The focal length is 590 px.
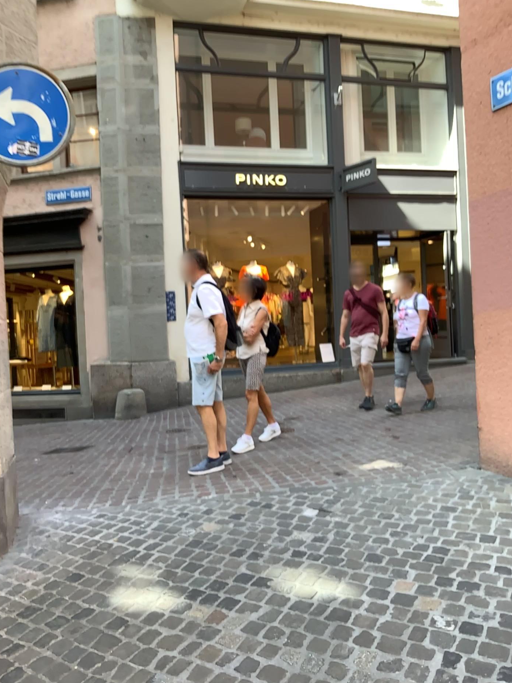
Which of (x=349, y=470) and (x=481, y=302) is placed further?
(x=349, y=470)

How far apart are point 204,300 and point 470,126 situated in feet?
7.48

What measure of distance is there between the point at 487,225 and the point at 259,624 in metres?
2.85

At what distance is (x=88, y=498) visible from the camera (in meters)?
4.15

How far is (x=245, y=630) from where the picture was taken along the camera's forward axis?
241cm

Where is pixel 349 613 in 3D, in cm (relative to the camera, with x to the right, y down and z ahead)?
(39, 112, 244)

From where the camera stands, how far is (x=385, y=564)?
280 centimetres

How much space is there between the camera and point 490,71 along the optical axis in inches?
148

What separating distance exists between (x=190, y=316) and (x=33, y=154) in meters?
1.87

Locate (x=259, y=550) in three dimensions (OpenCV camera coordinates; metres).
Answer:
(0.02, 1.08, 3.07)

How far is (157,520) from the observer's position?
3631mm

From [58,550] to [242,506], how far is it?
111 cm

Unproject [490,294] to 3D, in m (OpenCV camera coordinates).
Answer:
(1.54, -0.31, 3.88)

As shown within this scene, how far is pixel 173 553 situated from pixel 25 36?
130 inches

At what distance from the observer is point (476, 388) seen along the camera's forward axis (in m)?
4.07

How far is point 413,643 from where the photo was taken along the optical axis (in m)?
2.21

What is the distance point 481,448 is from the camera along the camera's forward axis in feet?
13.3

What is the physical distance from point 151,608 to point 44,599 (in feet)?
1.80

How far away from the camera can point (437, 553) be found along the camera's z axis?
286 centimetres
